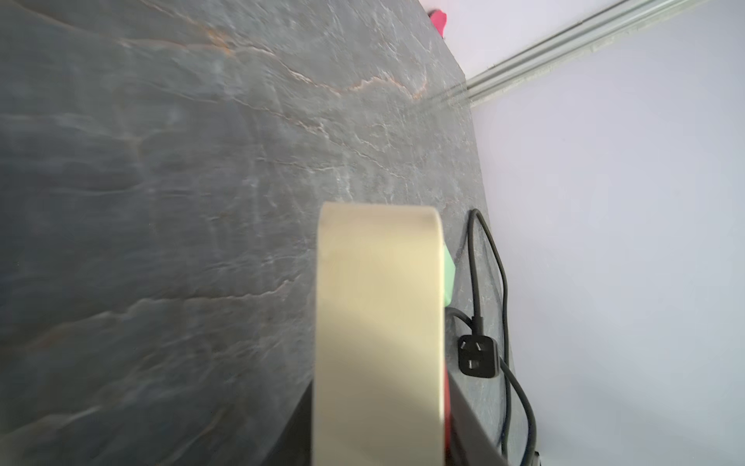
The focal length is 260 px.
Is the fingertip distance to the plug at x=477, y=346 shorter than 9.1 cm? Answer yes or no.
No
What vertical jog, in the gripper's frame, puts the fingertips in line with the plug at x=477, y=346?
11.3 cm down
